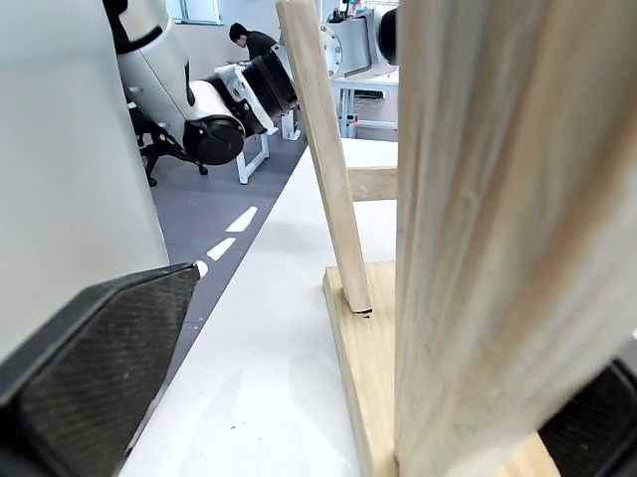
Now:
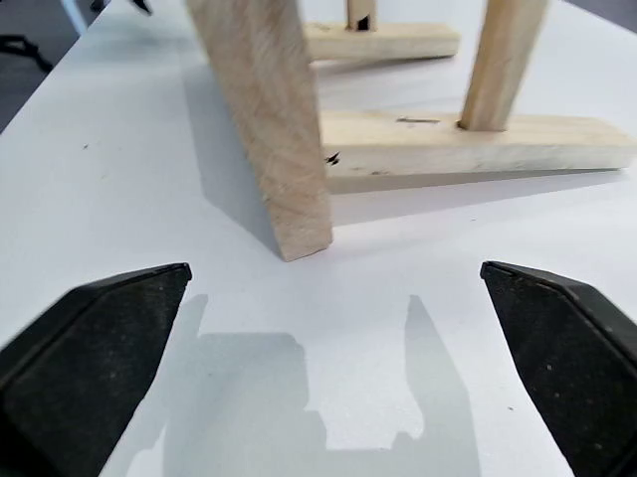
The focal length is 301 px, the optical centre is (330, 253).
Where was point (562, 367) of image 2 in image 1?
on the gripper
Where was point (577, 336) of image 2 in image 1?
on the gripper
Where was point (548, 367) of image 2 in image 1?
on the gripper
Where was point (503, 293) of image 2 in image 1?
on the gripper
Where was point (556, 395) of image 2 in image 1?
on the gripper
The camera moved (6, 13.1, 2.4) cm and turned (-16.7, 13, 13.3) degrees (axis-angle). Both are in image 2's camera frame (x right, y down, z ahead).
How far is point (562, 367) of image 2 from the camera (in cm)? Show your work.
Match in image 1: it moves with the camera, so can't triangulate
Depth by eye ≈ 6.5 cm
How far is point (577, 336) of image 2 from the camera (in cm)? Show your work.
Match in image 1: it moves with the camera, so can't triangulate
Depth by eye ≈ 6.1 cm
